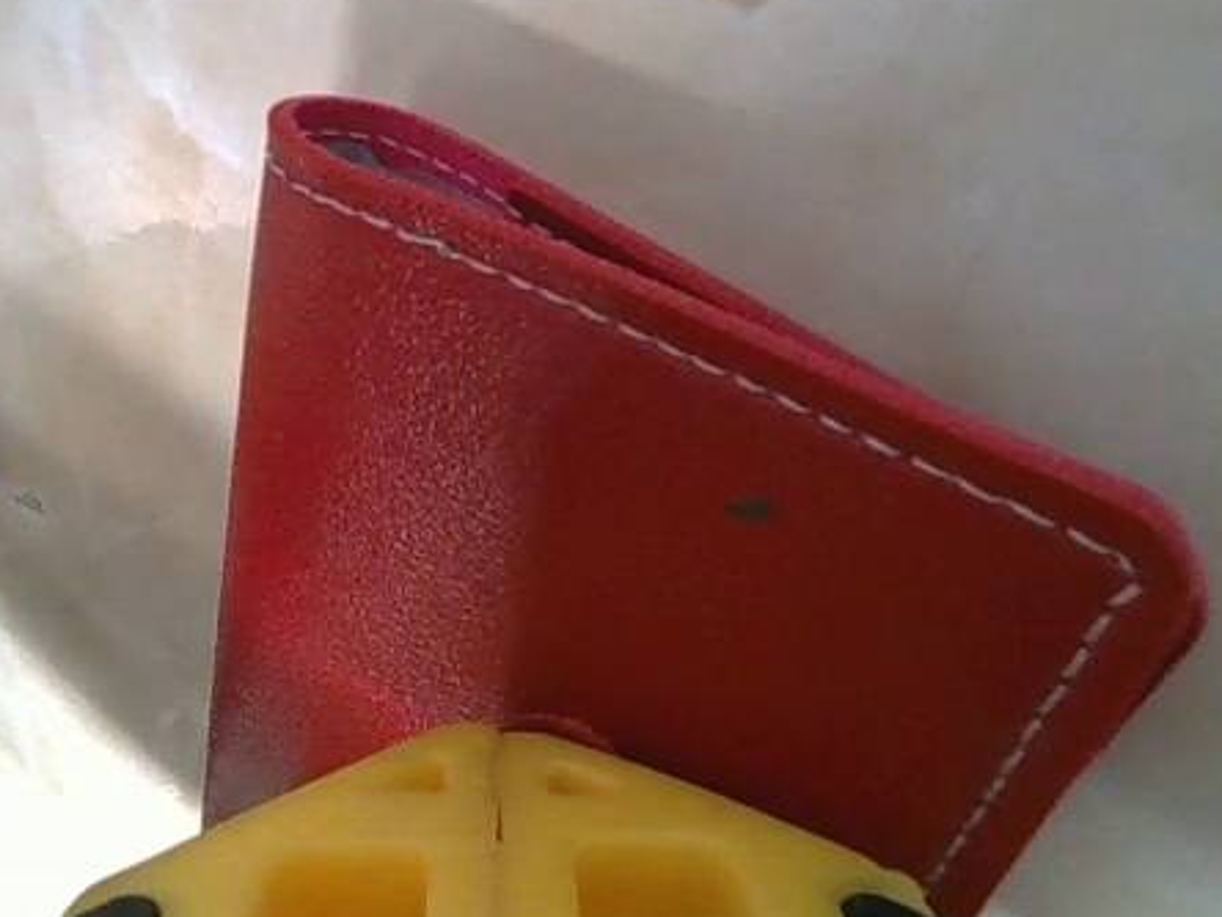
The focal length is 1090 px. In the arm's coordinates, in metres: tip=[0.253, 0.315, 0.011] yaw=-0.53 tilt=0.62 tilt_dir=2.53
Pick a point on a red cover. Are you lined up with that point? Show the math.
Red cover: pixel (554, 480)
Going straight down, the gripper lands at: (574, 710)
Offset right in the picture ≈ 0.006 m
Offset up in the picture ≈ 0.034 m
Picture right, in the arm's axes = (cos(yaw), sin(yaw)) = (cos(-0.53), sin(-0.53)) = (0.863, -0.506)
Picture up, in the arm's axes = (-sin(yaw), cos(yaw)) = (0.506, 0.863)
Move = offset right · picture right + offset up · picture up = 0.006 · (0.863, -0.506) + 0.034 · (0.506, 0.863) = (0.022, 0.026) m
Target = tip + move = (0.253, 0.315) + (0.022, 0.026) = (0.275, 0.341) m
Length of the move = √(0.022² + 0.026²) = 0.034 m
Lined up (within 0.02 m)? 0.034 ≥ 0.02, so no
